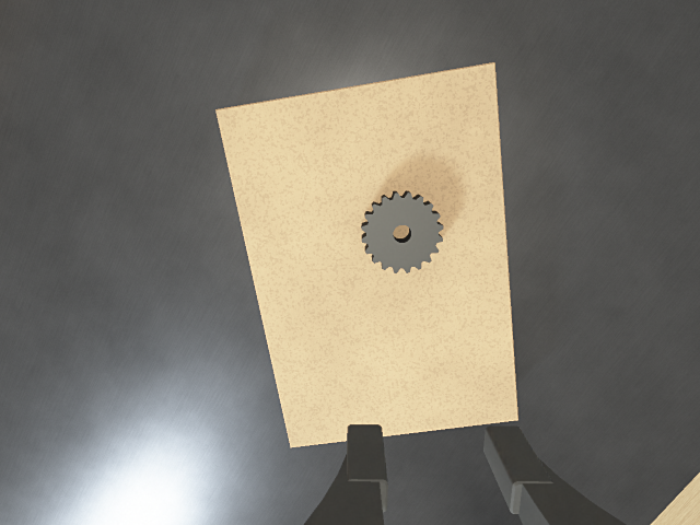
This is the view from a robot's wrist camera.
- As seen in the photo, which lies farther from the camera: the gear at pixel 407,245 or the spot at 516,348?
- the spot at 516,348
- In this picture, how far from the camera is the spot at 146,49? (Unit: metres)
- ~0.302 m
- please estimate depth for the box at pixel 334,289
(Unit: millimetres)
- ~307 mm
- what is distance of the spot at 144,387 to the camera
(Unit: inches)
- ~14.6 in
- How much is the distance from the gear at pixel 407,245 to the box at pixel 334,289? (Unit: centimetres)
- ~6.1 cm
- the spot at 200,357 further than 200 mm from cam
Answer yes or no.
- yes
